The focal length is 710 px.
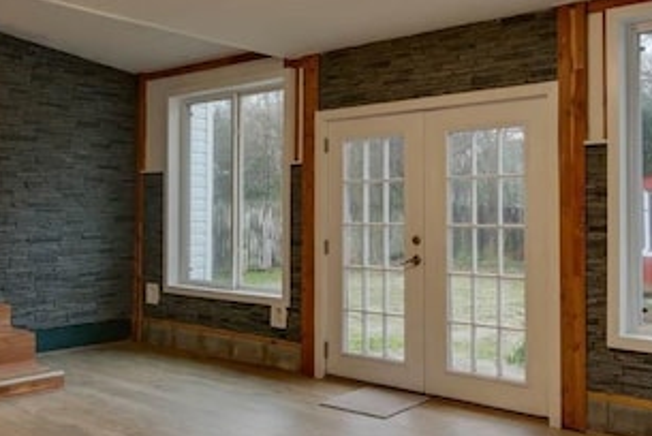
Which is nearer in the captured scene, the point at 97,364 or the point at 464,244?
the point at 464,244

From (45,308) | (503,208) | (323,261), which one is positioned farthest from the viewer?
(45,308)

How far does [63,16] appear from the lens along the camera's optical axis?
5204mm

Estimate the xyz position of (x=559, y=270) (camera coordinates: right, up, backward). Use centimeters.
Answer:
(135, -30, -400)

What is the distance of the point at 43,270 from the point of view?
6241 mm

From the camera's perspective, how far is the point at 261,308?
18.8 feet

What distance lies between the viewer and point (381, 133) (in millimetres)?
4932

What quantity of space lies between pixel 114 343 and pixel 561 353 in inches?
168

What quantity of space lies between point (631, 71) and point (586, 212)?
83 cm

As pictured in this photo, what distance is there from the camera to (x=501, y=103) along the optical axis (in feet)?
14.0

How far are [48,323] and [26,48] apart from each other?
232 cm

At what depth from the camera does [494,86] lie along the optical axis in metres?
4.29

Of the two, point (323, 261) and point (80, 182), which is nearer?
point (323, 261)

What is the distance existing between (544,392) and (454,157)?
61.5 inches

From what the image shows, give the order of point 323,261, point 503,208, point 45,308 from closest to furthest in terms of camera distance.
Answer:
point 503,208
point 323,261
point 45,308

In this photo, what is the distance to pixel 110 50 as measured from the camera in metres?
6.06

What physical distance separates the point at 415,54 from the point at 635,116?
5.09 ft

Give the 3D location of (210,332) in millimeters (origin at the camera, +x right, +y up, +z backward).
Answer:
(-952, -958, -6107)

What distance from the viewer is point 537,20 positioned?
4.09 m

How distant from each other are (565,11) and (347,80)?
172cm

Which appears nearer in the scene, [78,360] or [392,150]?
[392,150]

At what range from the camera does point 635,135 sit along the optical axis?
3794 mm

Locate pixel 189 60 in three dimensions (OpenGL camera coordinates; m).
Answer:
(-1.15, 1.34, -6.16)
